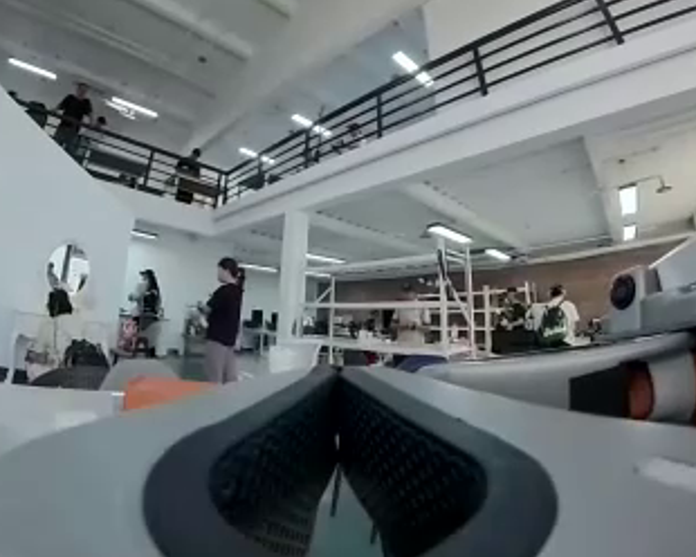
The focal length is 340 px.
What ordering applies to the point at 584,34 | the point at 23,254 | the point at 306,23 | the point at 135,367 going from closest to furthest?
1. the point at 135,367
2. the point at 584,34
3. the point at 23,254
4. the point at 306,23

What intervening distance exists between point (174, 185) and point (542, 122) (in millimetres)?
5881

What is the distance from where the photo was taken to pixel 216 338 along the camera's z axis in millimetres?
2970

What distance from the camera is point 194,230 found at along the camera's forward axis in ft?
18.540

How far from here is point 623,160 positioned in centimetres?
304.3

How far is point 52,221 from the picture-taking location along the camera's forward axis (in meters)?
2.927

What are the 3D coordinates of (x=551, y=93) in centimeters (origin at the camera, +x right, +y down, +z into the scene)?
(163.9, -138.2, 219.3)

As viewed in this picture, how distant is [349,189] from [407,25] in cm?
389.2

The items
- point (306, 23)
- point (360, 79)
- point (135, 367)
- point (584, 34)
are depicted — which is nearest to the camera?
point (135, 367)

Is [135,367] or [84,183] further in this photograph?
[84,183]

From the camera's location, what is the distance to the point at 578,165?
3.278m

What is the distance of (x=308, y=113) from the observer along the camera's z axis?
24.533 ft

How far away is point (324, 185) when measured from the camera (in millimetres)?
3951

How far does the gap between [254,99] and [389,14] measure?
10.424 ft

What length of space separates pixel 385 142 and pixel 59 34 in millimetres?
7188

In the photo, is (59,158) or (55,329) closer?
(55,329)

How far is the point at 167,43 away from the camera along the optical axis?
523.1 centimetres

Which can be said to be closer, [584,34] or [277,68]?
[584,34]

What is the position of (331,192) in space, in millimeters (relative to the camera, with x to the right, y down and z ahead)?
(-194, -1005, 3864)

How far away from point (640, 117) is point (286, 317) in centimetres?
412.7

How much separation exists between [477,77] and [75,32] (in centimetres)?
750.5

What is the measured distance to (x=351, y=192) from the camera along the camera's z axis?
3664mm

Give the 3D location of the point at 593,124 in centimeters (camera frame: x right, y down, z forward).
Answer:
(192.1, -108.5, 211.6)
